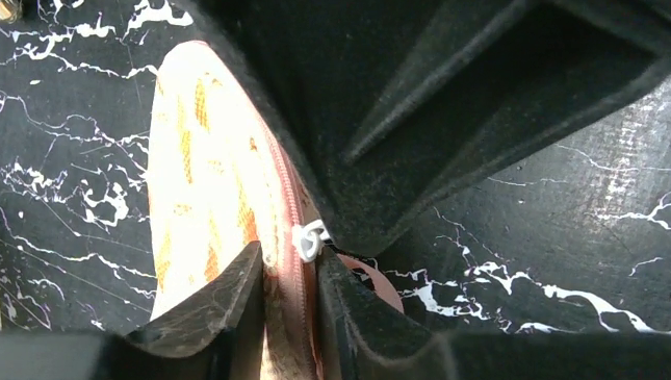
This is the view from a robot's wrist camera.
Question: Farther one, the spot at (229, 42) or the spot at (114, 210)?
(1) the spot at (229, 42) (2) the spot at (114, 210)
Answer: (2) the spot at (114, 210)

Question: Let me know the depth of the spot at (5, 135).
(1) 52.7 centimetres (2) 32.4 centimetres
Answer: (2) 32.4 centimetres

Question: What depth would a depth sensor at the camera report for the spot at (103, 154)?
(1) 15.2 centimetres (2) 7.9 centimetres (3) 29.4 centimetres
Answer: (3) 29.4 centimetres

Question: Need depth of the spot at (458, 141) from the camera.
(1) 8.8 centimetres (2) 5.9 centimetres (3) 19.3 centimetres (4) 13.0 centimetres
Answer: (1) 8.8 centimetres

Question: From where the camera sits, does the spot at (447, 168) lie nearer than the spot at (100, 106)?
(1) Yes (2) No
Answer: (1) Yes

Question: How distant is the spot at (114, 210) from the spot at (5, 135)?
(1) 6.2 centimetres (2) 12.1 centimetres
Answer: (2) 12.1 centimetres

